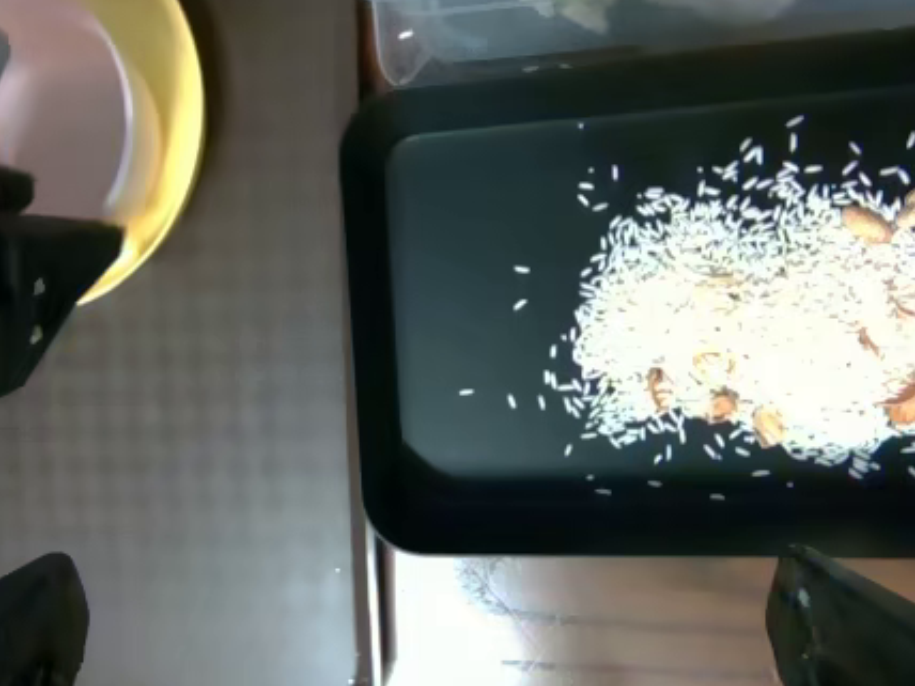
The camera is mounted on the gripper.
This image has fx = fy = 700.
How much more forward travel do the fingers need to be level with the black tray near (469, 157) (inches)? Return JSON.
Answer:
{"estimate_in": 9.4}
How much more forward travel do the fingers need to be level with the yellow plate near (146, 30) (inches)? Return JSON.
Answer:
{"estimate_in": 10.7}
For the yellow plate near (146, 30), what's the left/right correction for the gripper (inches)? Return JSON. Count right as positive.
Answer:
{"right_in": -4.8}
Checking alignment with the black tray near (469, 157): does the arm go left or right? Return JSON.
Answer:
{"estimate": "right"}
